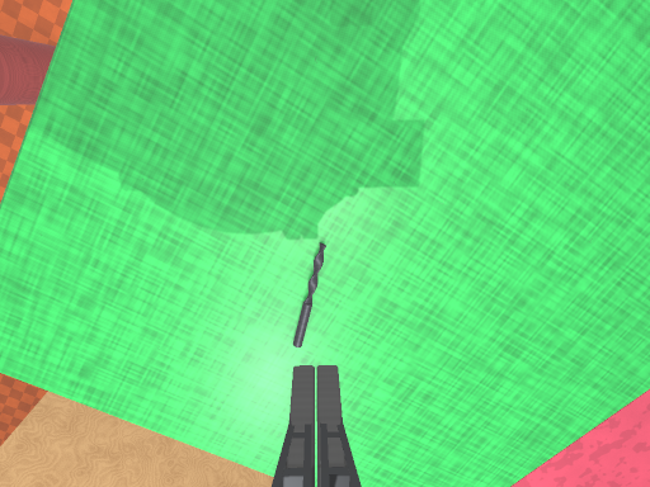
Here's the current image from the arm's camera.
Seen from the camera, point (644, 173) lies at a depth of 21 centimeters.
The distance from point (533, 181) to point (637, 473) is 24 centimeters.
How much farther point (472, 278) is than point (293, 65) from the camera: 4 centimeters.
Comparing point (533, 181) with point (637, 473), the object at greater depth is point (637, 473).
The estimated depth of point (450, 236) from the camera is 22 centimeters.
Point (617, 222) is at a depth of 22 centimeters.
